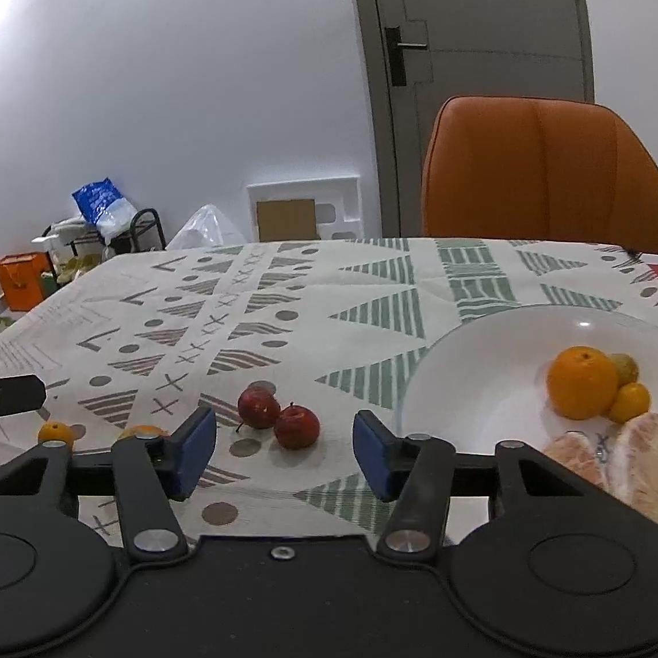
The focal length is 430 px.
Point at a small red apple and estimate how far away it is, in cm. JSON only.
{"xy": [298, 426], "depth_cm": 22.7}
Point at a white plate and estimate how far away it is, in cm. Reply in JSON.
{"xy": [477, 392], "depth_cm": 22.1}
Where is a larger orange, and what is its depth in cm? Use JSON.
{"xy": [582, 379], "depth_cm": 18.7}
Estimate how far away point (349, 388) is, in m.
0.26
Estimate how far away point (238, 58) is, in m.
1.48
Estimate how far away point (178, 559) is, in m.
0.05
